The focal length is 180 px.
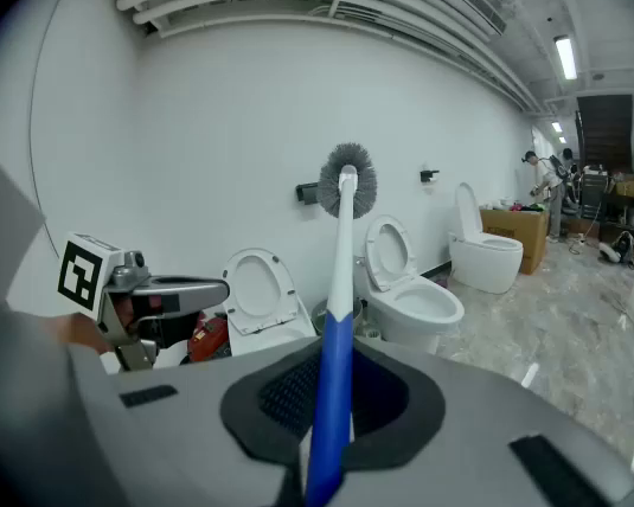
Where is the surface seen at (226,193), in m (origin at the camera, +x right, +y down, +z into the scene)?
(-0.586, -0.381, 1.086)

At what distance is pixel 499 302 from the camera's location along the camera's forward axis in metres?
1.041

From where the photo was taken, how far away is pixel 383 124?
1.235 m

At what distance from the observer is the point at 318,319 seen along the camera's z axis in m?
1.253

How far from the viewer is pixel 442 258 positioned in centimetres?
172.0

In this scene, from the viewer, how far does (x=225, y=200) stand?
43.05 inches

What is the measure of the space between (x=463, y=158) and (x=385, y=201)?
1308mm

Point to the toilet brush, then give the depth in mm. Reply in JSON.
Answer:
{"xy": [339, 263], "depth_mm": 118}

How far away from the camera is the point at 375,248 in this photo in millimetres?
1030

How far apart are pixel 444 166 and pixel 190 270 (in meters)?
2.437

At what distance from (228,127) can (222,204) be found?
50.7 centimetres

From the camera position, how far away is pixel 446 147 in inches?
56.32

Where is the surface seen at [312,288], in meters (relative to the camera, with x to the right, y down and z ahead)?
(-0.039, 0.270, 1.378)

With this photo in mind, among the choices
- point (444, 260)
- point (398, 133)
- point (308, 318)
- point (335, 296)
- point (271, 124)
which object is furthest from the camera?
point (444, 260)

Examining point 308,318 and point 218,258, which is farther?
point 218,258

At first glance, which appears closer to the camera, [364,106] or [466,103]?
[364,106]

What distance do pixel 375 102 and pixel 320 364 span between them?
1767mm

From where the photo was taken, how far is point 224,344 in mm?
945
